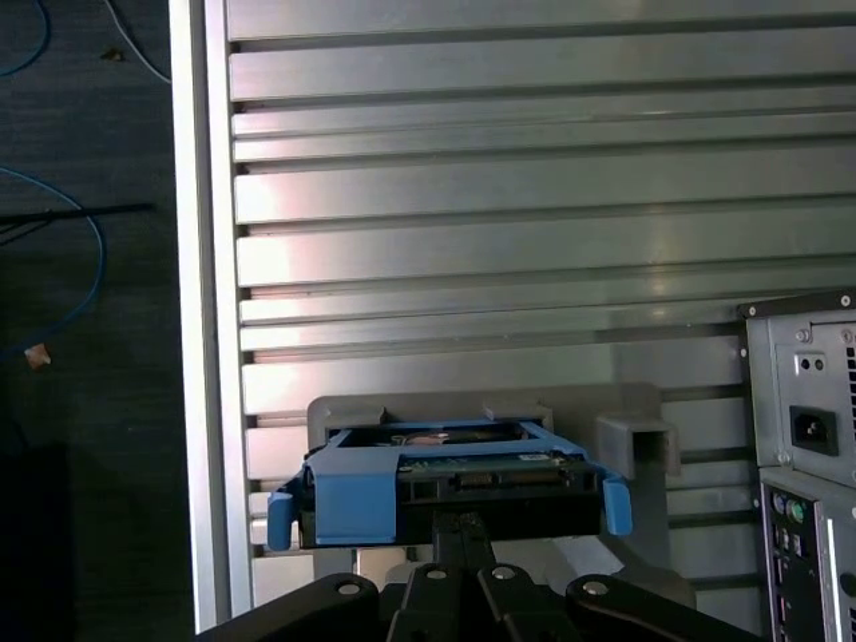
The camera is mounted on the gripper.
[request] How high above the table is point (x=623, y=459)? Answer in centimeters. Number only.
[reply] 4.0
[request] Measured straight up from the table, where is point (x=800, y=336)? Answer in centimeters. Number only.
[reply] 3.8
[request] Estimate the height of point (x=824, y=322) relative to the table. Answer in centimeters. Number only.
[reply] 5.4
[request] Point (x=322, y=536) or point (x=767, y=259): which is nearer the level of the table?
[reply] point (x=767, y=259)
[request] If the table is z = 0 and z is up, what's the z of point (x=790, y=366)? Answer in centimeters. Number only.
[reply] 2.6
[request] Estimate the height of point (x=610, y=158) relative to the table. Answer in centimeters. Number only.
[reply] 0.0
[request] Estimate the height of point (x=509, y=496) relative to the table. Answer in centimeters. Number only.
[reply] 15.4
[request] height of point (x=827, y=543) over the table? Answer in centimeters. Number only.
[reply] 6.2
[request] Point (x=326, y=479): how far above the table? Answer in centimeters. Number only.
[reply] 15.8
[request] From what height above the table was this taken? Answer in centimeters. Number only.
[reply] 33.0
